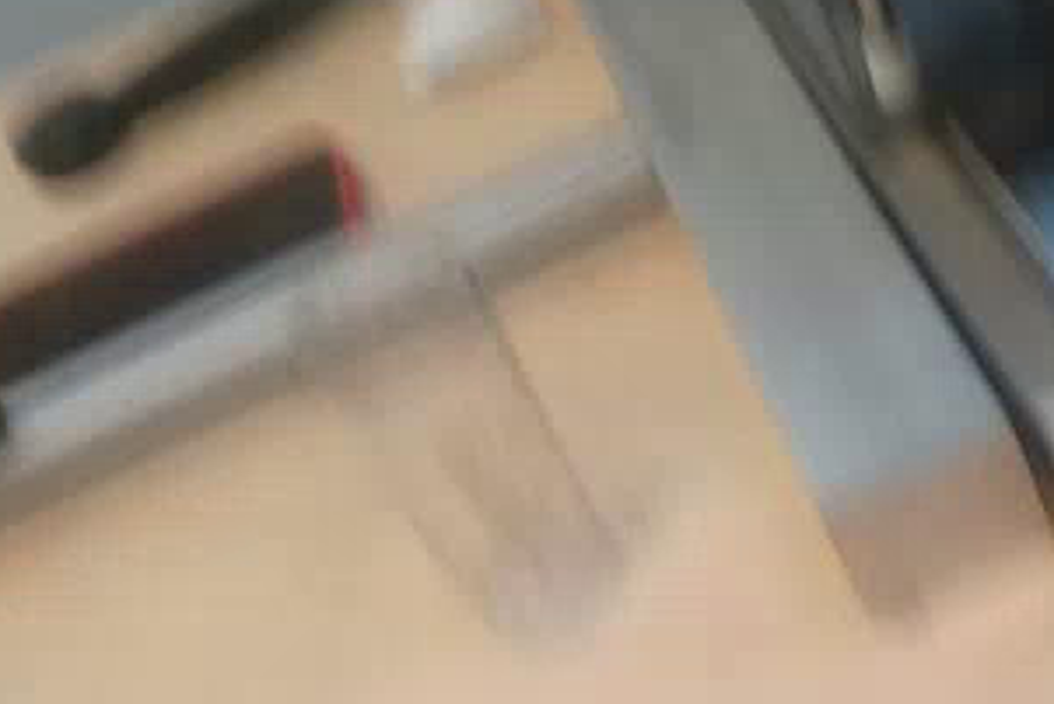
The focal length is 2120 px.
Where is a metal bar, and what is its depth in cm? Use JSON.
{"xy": [327, 306], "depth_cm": 53.6}
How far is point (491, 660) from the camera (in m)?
0.57
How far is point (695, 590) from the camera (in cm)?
56.7
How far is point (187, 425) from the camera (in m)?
0.68
